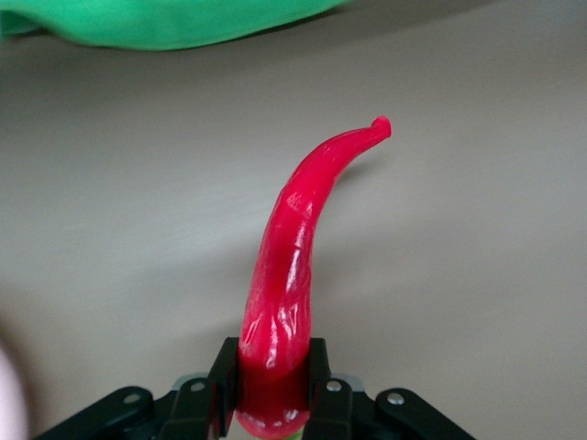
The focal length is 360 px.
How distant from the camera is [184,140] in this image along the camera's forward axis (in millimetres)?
265

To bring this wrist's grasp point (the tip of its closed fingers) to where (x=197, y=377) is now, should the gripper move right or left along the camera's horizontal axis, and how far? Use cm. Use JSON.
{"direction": "left", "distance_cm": 2.4}

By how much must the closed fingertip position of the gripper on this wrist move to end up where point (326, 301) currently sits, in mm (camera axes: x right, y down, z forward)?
(33, -5, 98)

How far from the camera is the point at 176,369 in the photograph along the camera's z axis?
0.25 m

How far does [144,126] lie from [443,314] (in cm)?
26.5

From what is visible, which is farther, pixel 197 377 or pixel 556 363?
pixel 556 363

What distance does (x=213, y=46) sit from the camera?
0.27m

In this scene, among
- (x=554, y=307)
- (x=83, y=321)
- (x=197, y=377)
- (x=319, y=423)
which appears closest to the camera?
(x=319, y=423)

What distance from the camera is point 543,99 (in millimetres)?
283

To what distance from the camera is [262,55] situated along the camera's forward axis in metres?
0.27

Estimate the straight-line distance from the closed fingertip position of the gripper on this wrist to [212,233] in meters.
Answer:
0.12

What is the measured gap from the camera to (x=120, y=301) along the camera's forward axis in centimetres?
25.4

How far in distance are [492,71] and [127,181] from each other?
296 millimetres

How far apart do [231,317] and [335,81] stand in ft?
0.64

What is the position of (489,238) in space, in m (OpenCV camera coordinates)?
(0.149, 0.011, 0.273)

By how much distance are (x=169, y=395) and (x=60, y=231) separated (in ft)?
0.63

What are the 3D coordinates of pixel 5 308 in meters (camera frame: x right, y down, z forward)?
(-0.205, 0.060, 0.248)

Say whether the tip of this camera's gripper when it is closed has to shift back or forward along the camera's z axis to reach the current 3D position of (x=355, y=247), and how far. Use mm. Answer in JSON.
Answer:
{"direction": "forward", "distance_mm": 101}

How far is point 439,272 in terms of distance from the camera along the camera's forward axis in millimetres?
269

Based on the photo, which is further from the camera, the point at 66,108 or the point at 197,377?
the point at 66,108

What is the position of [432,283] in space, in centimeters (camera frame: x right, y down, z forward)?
(10.3, 4.5, 26.8)

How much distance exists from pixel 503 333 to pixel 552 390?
0.06 meters

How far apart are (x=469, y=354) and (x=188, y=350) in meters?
0.21

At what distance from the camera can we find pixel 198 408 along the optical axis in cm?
10.3

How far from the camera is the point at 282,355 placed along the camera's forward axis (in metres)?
0.13

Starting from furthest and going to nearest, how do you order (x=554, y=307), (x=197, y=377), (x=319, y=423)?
(x=554, y=307) > (x=197, y=377) > (x=319, y=423)
